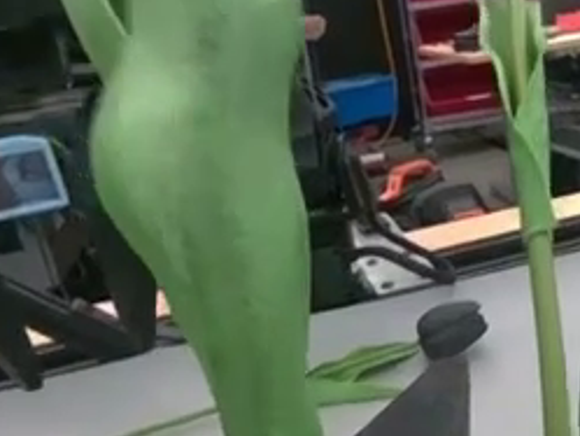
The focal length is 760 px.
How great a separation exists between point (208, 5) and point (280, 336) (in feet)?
0.119

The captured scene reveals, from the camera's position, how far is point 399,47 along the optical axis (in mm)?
4357

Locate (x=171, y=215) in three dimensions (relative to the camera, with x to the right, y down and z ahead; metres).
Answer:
(-0.012, 0.000, 0.084)

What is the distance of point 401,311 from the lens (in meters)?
0.525

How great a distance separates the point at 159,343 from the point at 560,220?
33.6 cm

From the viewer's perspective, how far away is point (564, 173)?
2.131 meters

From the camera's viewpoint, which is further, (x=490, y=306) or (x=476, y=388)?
(x=490, y=306)

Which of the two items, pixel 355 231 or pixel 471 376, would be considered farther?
pixel 355 231

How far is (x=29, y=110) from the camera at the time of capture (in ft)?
0.794

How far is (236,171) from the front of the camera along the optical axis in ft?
0.272

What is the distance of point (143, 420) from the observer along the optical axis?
475 mm

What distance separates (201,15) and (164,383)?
449 millimetres

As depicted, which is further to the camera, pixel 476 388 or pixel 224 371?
pixel 476 388

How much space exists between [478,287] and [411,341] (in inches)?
3.24

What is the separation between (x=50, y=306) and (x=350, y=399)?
209mm

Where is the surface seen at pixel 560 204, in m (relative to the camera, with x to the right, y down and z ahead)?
(0.258, -0.014, 0.690)

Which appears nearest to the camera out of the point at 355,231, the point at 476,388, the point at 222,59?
the point at 222,59

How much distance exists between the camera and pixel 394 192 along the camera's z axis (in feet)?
5.962

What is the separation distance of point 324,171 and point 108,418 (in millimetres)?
203

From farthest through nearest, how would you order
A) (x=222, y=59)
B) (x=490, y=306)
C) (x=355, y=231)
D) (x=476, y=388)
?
(x=355, y=231)
(x=490, y=306)
(x=476, y=388)
(x=222, y=59)

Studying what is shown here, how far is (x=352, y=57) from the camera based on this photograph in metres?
4.407

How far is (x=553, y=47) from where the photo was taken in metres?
2.823

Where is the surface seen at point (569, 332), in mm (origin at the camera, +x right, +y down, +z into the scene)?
(178, 73, 457)
